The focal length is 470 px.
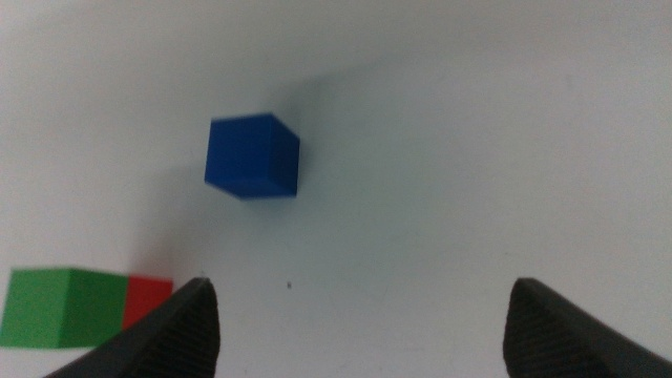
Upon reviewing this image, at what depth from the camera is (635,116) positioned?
30.3 cm

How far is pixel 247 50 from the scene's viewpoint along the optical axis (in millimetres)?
436

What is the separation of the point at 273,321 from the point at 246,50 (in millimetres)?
244

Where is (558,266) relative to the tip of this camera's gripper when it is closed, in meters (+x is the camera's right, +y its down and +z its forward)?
(0.134, 0.014, 0.175)

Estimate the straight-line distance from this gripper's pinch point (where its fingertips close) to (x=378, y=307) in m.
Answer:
0.211

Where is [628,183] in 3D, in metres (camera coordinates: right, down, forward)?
(0.184, -0.005, 0.294)

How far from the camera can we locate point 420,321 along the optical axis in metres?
0.311

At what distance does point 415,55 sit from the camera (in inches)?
14.71

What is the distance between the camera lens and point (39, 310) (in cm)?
28.7

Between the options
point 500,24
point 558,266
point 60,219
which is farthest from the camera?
point 60,219

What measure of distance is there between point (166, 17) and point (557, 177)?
0.401 meters

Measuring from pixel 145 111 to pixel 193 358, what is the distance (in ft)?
1.310

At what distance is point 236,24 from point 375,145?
0.196m

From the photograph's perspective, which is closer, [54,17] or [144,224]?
[144,224]

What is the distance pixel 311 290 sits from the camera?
342mm

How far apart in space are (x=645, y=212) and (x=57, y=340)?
0.355 metres

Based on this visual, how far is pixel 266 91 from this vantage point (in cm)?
41.3

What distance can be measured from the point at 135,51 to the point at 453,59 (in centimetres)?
32.2

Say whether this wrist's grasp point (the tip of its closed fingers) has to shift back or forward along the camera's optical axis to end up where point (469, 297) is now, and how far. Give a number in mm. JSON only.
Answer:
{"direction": "forward", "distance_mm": 186}

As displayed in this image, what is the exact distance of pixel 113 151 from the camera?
45.4 cm

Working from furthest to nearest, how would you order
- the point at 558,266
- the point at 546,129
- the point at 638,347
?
1. the point at 546,129
2. the point at 558,266
3. the point at 638,347

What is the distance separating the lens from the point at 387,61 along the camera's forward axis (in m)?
0.380

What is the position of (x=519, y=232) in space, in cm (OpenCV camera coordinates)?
(12.3, 2.7, 30.7)

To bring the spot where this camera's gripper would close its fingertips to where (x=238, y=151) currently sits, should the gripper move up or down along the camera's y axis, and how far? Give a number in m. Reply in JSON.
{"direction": "up", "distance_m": 0.060}

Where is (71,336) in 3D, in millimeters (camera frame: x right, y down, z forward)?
(-153, 86, 283)

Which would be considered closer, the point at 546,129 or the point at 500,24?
the point at 546,129

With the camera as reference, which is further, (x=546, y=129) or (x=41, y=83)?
(x=41, y=83)
